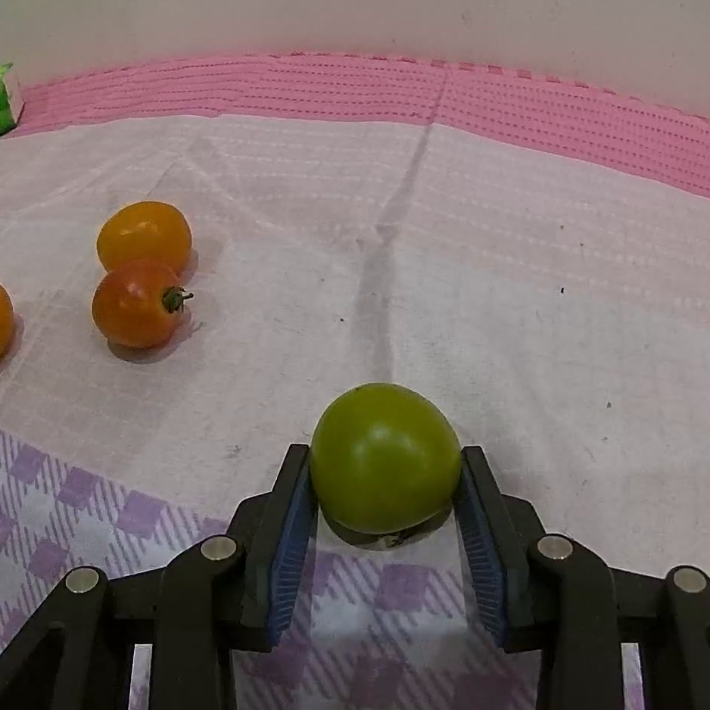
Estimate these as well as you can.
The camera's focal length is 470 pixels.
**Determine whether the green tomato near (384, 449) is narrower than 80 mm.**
yes

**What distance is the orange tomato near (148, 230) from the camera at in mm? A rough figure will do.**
157 mm

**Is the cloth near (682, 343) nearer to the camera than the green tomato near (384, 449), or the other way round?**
the green tomato

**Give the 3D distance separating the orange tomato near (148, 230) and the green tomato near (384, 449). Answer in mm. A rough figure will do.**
123 mm

